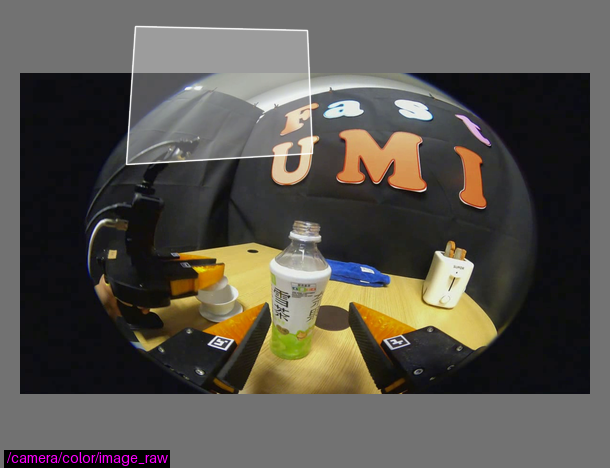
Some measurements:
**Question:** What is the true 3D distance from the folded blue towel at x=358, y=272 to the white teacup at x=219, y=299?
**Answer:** 41.0 cm.

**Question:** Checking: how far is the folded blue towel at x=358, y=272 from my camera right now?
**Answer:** 46.1 cm.

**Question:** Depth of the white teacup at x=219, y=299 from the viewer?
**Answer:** 20.4 cm.

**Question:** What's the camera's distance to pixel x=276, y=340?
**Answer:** 13.5 cm.

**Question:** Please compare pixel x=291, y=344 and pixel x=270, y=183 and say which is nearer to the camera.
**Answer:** Pixel x=291, y=344.

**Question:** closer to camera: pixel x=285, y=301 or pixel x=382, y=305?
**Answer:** Pixel x=285, y=301.

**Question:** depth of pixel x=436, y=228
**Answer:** 37.3 cm.

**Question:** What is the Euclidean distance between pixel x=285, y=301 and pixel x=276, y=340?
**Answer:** 8.3 cm.

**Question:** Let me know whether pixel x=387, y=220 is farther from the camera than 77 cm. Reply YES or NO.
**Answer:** NO.

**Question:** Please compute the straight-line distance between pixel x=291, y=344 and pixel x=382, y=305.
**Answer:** 27.3 cm.

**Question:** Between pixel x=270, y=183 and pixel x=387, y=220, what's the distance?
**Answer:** 60.7 cm.

